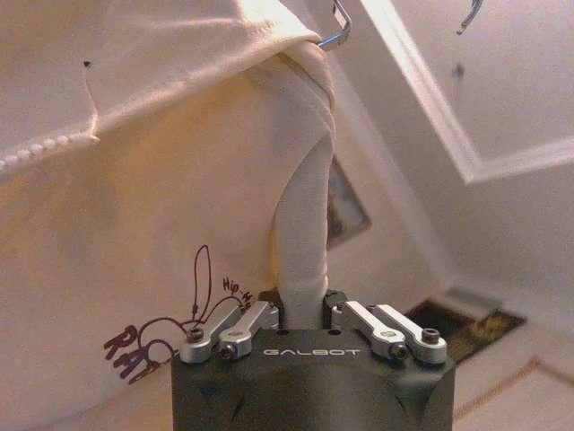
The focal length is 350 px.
Measure point (398, 54) to point (363, 206), straight line.
A) 0.70 metres
B) 1.06 metres
-> B
Measure point (456, 133) to point (439, 105), straight line.
A) 0.17 metres
B) 0.10 metres
-> A
Measure point (399, 240) to point (413, 250), straight line.
A) 0.07 metres
B) 0.14 metres
-> B
Next: depth of point (413, 278) minus depth of point (439, 105).
A) 0.08 metres
B) 0.80 metres
C) 0.17 metres
D) 0.37 metres
-> B
What's the camera-distance offset of point (413, 250) beyond point (398, 54)?
A) 3.41 metres
B) 0.80 metres
C) 1.29 metres
D) 2.10 metres
-> B
camera to point (399, 240) distance pls
A) 5.43 metres
B) 2.64 metres
-> B
From this vantage point, how far off is point (456, 133)?
A) 1.89 metres
B) 0.92 metres
C) 0.45 metres
D) 0.22 metres
-> A
